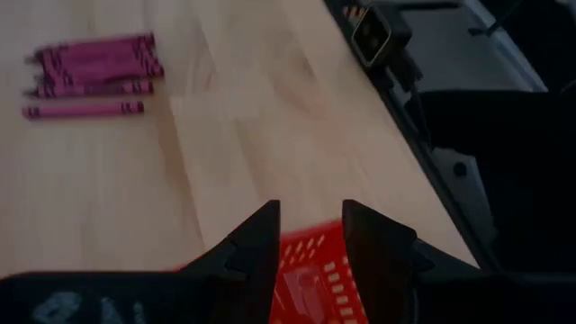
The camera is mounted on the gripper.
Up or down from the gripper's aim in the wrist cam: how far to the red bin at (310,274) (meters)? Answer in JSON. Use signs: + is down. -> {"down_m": 0.086}
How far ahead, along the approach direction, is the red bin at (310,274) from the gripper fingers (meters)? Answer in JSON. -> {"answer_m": 0.068}
